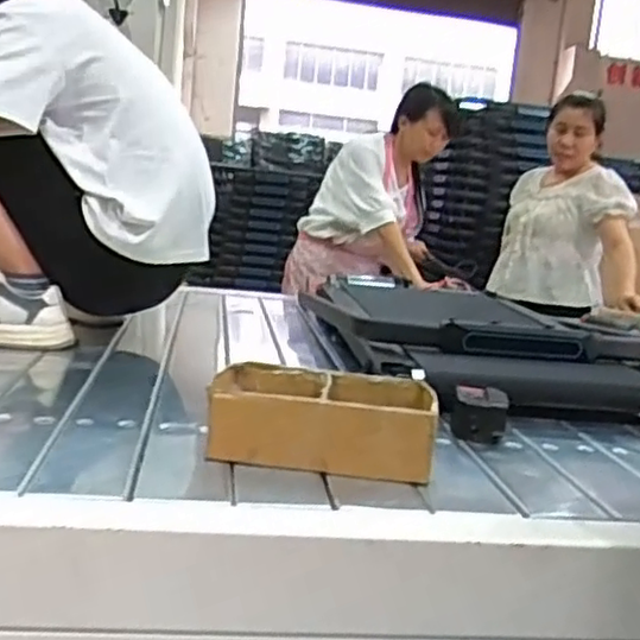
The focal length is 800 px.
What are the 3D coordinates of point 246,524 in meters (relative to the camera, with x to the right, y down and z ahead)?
(-0.067, 0.186, 0.729)

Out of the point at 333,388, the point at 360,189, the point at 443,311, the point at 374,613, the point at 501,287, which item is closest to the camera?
the point at 374,613

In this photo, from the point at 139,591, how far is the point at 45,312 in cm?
75.5

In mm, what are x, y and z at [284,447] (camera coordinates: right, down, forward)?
(-39, 141, 886)

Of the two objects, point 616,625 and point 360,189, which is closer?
point 616,625

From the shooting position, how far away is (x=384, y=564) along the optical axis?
2.428ft

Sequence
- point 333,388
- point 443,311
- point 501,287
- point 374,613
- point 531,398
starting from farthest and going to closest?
1. point 501,287
2. point 443,311
3. point 531,398
4. point 333,388
5. point 374,613

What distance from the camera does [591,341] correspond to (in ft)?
4.590

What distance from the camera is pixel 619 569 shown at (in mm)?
764

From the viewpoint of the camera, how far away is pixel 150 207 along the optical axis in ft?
4.431

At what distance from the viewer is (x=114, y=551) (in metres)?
0.708

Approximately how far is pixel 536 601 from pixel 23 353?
3.166ft

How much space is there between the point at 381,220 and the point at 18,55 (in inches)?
54.99

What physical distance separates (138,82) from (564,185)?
5.752 ft

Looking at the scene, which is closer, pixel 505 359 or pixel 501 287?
pixel 505 359

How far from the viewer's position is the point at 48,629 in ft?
2.323

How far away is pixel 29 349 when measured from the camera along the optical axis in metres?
1.379

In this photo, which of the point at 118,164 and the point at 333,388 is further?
the point at 118,164

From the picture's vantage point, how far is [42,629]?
707mm

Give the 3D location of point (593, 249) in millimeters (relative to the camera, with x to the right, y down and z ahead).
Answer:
(917, -235, 2669)

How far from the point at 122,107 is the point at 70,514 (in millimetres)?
845

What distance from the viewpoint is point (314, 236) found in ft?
8.860

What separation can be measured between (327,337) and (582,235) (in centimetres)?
130.0
